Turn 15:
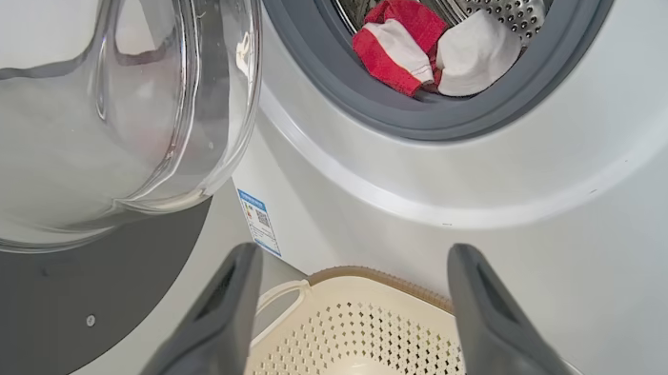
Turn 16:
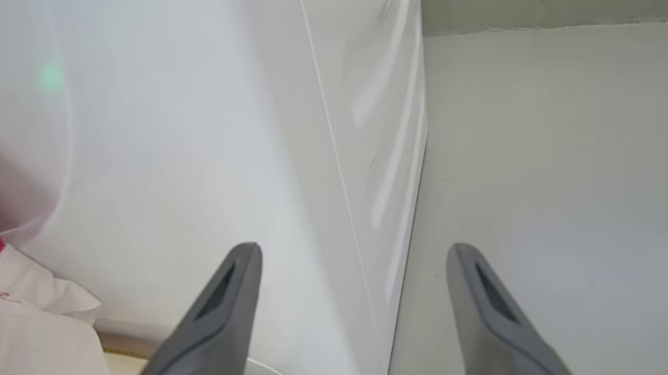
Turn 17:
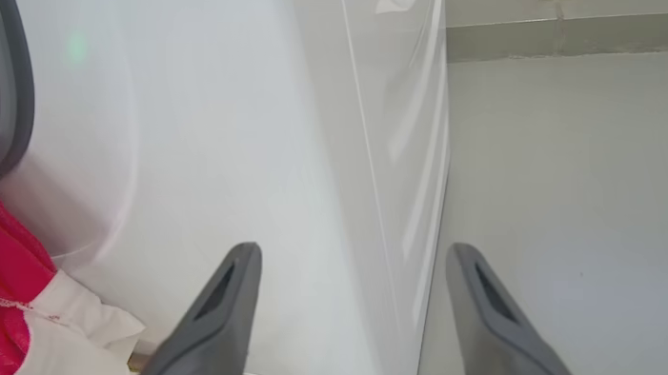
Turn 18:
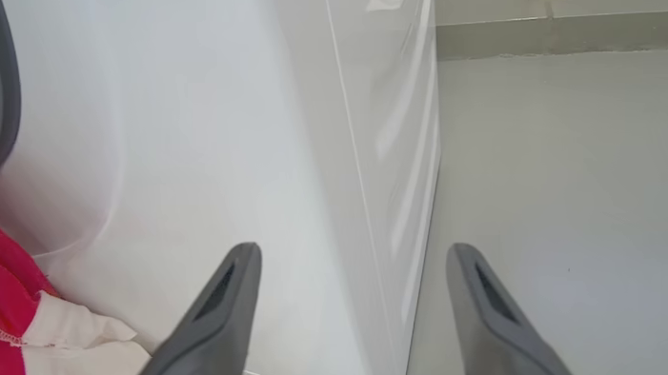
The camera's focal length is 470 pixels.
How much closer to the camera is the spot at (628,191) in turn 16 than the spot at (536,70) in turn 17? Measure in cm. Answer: 32.6 centimetres
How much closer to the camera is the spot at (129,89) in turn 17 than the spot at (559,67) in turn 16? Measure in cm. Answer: 57.9 centimetres
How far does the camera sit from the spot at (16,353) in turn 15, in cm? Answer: 25.3 centimetres
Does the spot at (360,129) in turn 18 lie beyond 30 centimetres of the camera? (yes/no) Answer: no
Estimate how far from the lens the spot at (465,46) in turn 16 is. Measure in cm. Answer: 88.7 centimetres
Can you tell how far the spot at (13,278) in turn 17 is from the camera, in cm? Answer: 26.8 centimetres
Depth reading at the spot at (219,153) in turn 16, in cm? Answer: 19.5 centimetres
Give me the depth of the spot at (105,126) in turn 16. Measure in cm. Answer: 19.9 centimetres
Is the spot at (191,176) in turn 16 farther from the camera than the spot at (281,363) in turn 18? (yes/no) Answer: no
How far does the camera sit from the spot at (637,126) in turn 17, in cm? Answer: 68.8 centimetres
